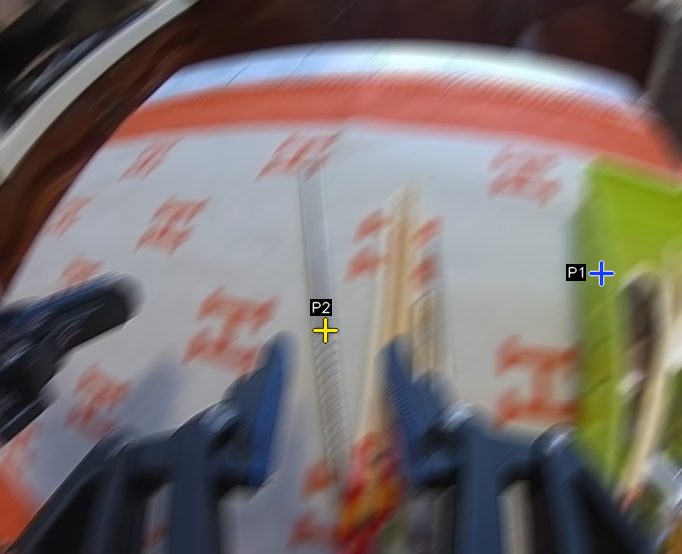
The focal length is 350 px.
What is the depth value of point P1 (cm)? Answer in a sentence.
The image puts point P1 at a depth of 14.1 centimetres.
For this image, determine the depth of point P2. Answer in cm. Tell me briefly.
The camera is separated from point P2 by 18.7 centimetres.
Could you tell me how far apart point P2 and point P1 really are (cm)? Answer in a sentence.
Between point P2 and point P1, the distance is 15.0 centimetres.
